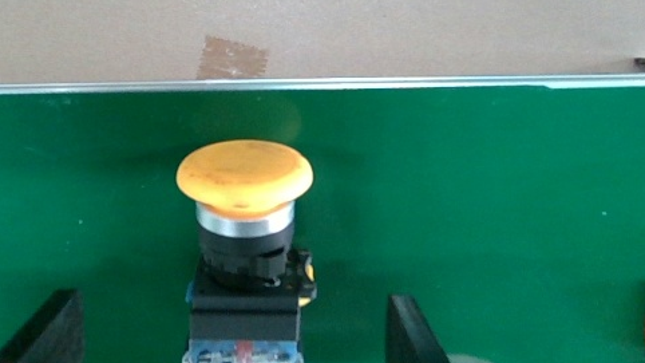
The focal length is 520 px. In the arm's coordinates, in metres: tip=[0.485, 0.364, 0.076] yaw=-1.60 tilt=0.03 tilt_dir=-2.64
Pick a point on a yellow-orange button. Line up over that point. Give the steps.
Yellow-orange button: pixel (245, 263)
Spot straight below the gripper: (239, 306)
Error right in the picture ≈ 0.002 m
Error up in the picture ≈ 0.021 m
Picture right, in the arm's axes = (cos(yaw), sin(yaw)) = (cos(-1.60), sin(-1.60)) = (-0.029, -1.000)
Picture up, in the arm's axes = (-sin(yaw), cos(yaw)) = (1.000, -0.029)
Move = error right × picture right + error up × picture up = 0.002 × (-0.029, -1.000) + 0.021 × (1.000, -0.029) = (0.021, -0.003) m
New position = tip + move = (0.485, 0.364) + (0.021, -0.003) = (0.506, 0.361) m
Length of the move = √(0.021² + (-0.003)²) = 0.021 m
Lined up before the move (within 0.02 m)? 0.021 ≥ 0.02, so no
